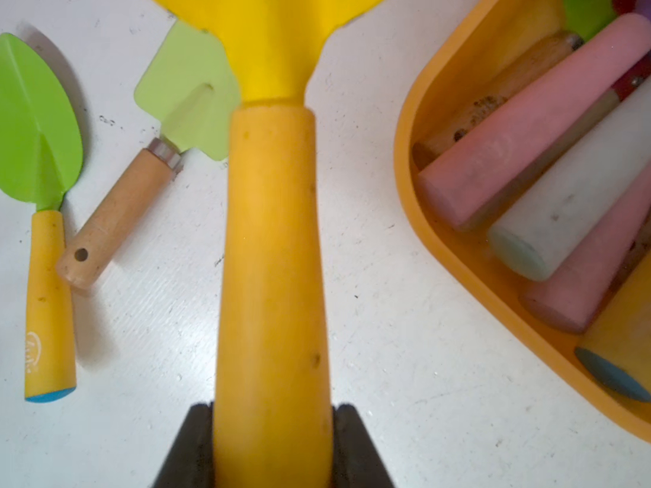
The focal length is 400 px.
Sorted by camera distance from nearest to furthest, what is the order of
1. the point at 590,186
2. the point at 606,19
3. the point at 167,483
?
1. the point at 167,483
2. the point at 590,186
3. the point at 606,19

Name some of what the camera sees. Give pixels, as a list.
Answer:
- yellow shovel [273,217]

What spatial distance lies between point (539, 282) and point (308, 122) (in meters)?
0.134

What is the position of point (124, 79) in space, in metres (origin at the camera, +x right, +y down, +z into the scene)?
(-0.129, -0.098, 0.231)

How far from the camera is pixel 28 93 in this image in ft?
0.745

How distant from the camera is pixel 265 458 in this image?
2.61 inches

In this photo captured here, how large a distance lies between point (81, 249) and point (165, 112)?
0.288ft

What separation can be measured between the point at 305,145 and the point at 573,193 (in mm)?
121

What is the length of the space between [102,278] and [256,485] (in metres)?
0.216

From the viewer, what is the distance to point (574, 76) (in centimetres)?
16.4

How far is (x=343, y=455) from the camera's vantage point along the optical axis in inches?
2.72

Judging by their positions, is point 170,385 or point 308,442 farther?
point 170,385

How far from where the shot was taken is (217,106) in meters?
0.223

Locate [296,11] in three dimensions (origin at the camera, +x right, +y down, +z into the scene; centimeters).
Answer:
(-0.7, -4.6, 8.1)

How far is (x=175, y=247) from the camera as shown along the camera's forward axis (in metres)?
0.233

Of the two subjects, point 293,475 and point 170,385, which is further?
point 170,385

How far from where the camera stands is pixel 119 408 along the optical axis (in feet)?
0.788

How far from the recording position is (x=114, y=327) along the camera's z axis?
0.239m
